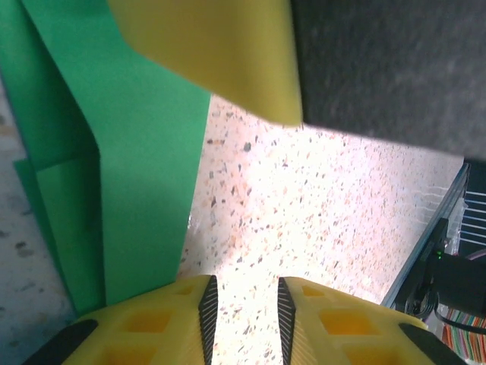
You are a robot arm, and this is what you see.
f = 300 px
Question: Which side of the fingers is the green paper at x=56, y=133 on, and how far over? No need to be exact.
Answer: Left by 4cm.

